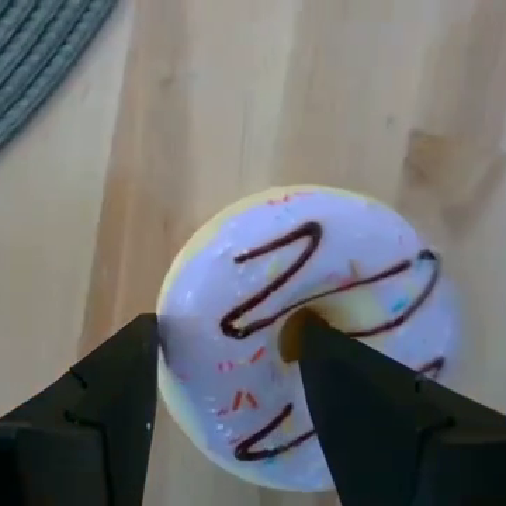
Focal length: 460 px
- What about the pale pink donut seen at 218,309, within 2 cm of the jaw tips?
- yes
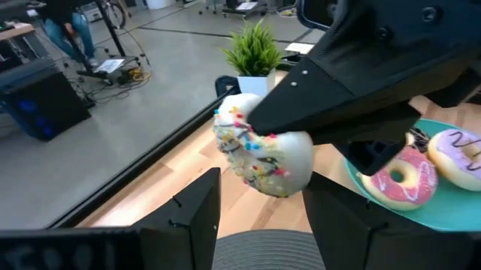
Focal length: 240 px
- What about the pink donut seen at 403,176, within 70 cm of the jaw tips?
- yes
